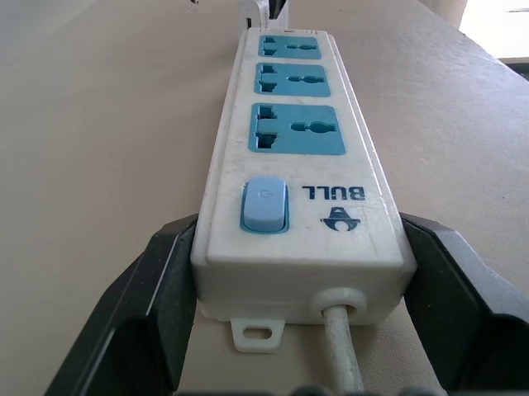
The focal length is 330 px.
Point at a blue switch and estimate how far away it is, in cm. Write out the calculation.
Location: (265, 198)
Endpoints: (243, 205), (287, 205)
Apparent span = 287 - 243 = 44 px
Real span ≈ 1.2 cm
Depth = focal length * real span / apparent span = 330 * 1.2 / 44 = 9.0 cm
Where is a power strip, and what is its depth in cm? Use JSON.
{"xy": [300, 235], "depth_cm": 8.3}
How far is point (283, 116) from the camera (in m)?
0.124
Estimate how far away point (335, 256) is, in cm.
7.9
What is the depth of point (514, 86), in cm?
21.4
